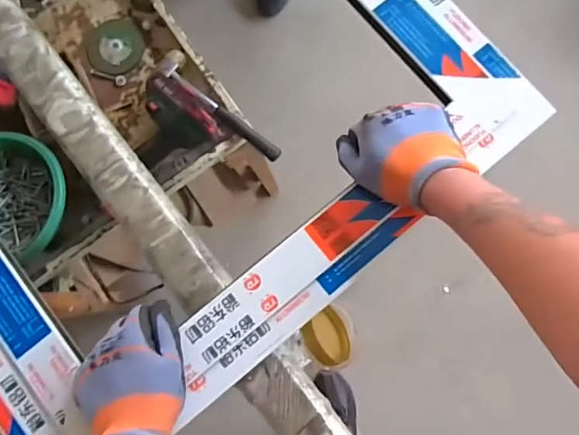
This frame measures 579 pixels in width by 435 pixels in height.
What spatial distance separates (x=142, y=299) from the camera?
1198 mm

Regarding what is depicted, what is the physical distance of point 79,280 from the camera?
1091mm

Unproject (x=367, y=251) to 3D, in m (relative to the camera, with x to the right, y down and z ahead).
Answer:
(0.079, 0.034, 0.463)

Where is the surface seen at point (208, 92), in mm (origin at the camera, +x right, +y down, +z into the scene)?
(-142, -220, 800)

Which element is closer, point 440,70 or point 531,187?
point 440,70

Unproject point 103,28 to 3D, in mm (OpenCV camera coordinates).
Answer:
(-344, -349, 841)

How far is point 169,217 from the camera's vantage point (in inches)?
21.20

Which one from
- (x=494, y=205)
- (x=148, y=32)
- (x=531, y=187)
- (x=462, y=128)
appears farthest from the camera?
(x=531, y=187)

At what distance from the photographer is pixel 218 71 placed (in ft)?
4.836

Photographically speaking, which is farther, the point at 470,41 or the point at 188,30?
the point at 188,30

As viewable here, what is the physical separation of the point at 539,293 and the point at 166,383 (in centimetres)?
31.9

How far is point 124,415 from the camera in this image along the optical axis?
1.330 ft

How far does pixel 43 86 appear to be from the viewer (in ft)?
1.859

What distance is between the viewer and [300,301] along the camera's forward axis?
1.489 feet

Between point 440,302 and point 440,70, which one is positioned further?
point 440,302

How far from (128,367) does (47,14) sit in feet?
2.461

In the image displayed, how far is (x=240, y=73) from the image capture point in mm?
1489

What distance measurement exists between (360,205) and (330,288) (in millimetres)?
89

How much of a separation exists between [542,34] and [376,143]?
1.729m

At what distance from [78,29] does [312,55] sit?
0.843 metres

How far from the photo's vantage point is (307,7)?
4.811ft

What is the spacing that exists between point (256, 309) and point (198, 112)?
37.3 centimetres

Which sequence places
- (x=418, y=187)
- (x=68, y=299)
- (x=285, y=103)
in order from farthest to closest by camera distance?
(x=285, y=103), (x=68, y=299), (x=418, y=187)
